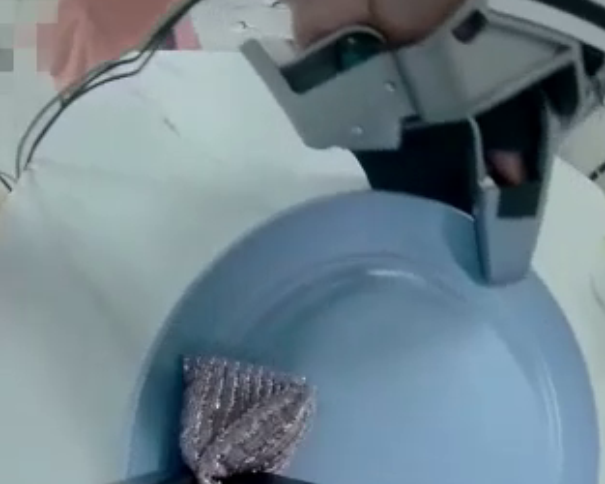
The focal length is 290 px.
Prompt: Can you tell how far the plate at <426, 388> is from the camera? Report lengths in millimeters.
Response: 143 mm

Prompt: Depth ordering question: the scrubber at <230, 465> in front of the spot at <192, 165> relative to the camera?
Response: yes

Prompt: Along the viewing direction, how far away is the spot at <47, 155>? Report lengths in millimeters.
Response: 168 mm

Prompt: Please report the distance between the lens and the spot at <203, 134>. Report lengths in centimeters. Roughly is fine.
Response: 21 cm

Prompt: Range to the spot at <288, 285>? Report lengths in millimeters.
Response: 142 mm

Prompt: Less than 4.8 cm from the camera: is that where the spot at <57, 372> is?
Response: no

